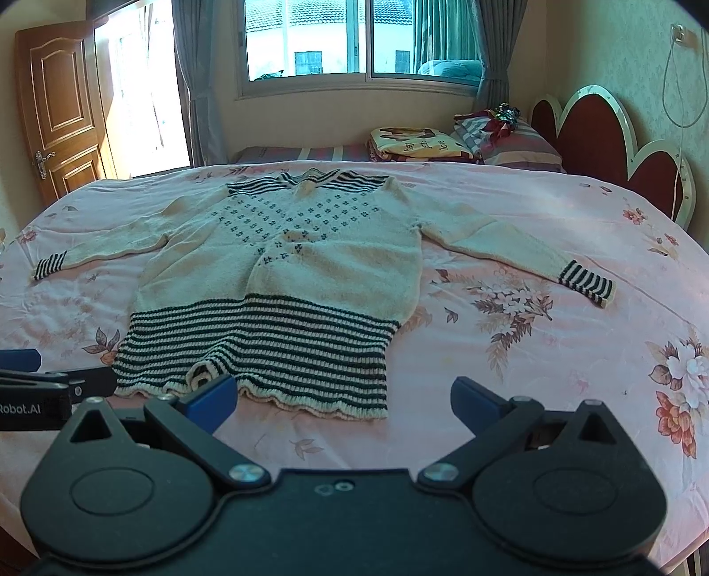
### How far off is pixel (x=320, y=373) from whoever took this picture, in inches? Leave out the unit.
10.9

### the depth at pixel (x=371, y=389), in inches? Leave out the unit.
10.4

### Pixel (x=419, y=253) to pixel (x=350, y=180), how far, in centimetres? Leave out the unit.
28.7

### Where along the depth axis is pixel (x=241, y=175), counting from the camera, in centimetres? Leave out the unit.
69.3

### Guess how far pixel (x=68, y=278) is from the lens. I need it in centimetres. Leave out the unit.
41.2

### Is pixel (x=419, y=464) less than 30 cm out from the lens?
yes

